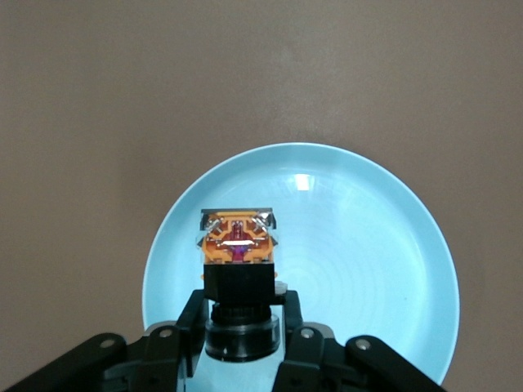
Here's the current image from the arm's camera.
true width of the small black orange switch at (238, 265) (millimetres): 31
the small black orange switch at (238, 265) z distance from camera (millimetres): 137
